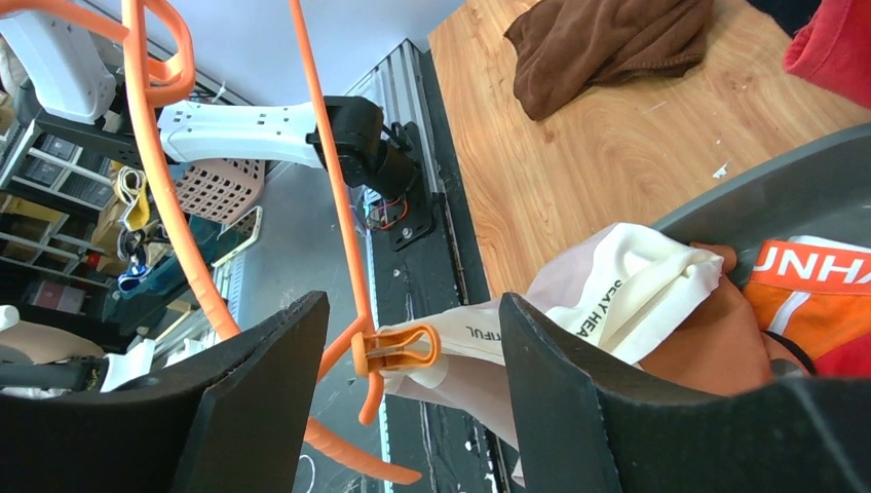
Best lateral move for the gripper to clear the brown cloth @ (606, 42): left.
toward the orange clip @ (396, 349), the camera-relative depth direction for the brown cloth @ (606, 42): closer
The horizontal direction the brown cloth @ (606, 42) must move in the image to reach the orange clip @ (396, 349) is left.
